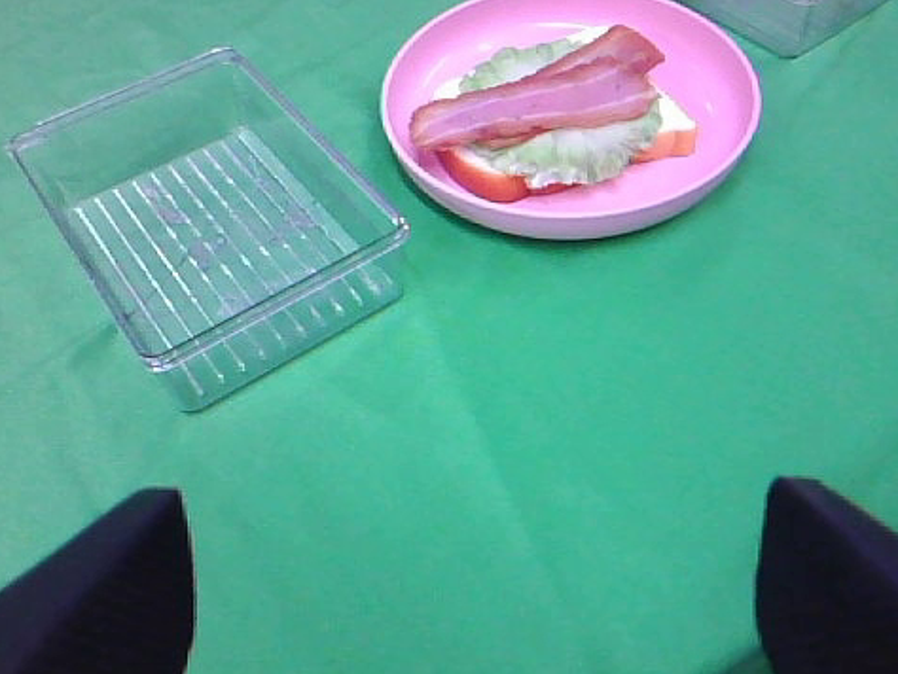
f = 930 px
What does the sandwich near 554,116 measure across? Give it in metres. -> 0.14 metres
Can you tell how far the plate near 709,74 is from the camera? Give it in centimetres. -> 55 centimetres
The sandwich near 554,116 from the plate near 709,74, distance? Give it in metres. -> 0.11 metres
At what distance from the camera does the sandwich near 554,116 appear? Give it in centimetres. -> 51 centimetres
